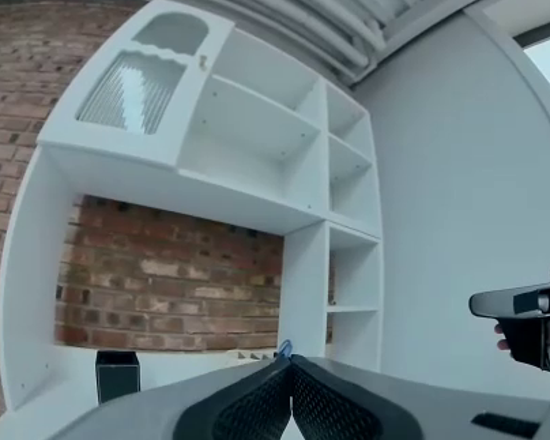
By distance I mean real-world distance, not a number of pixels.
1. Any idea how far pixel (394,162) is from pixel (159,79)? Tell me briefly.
Estimated: 115.5 centimeters.
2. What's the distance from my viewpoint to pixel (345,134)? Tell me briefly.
Roughly 99.9 centimeters.
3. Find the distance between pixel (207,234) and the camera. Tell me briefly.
Roughly 69.1 centimeters from the viewpoint.
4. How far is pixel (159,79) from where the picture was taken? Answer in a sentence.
I'd estimate 40.8 centimeters.
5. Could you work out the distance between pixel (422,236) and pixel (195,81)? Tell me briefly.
Roughly 104.7 centimeters in a straight line.
